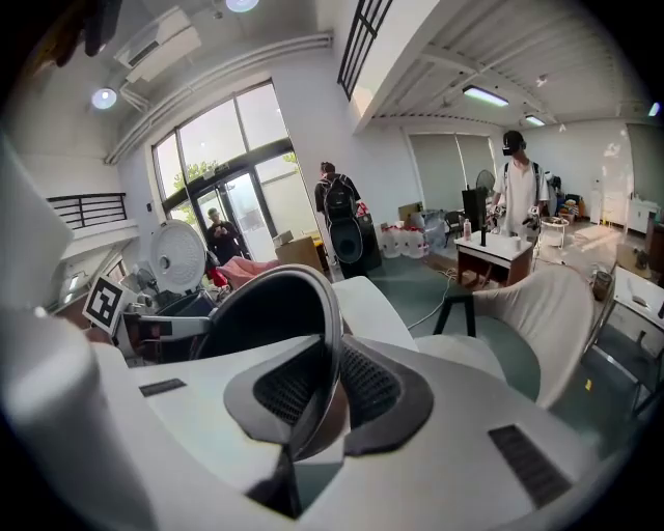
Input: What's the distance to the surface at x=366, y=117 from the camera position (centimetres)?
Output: 197 cm.
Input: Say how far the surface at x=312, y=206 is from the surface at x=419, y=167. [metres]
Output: 2.50 m.
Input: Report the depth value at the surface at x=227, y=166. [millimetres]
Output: 2663 mm.
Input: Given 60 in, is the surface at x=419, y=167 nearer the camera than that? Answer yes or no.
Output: No.
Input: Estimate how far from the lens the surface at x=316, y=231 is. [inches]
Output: 130 in.
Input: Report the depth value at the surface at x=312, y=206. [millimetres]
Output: 2977 mm.
